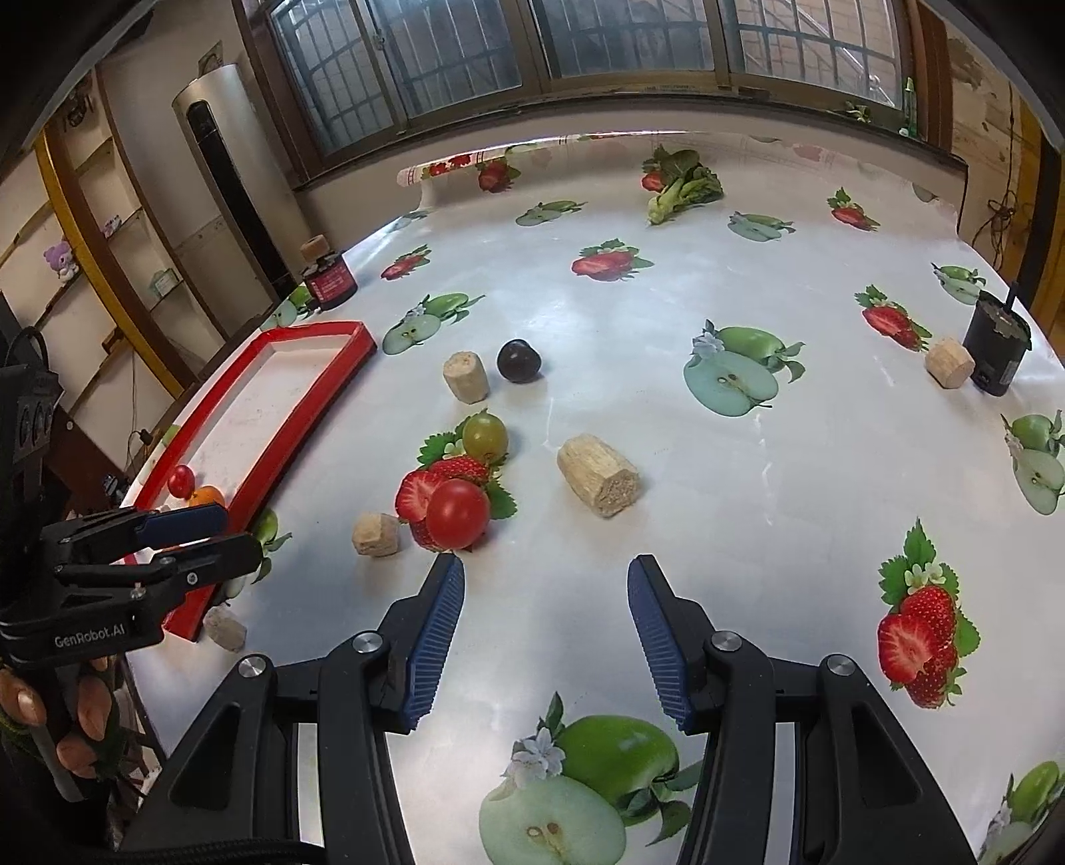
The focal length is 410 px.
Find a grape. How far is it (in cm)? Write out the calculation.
Position in the image: (482, 434)
Edges: (485, 413), (485, 463)
Size in pixels = 463 - 413 = 50 px
Actual size ≈ 2.7 cm
Depth = focal length * actual size / size in pixels = 410 * 2.7 / 50 = 22.1 cm
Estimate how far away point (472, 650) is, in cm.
16.8
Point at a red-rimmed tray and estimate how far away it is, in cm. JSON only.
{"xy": [279, 452], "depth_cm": 25.5}
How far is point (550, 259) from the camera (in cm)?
37.3
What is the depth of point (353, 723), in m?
0.052
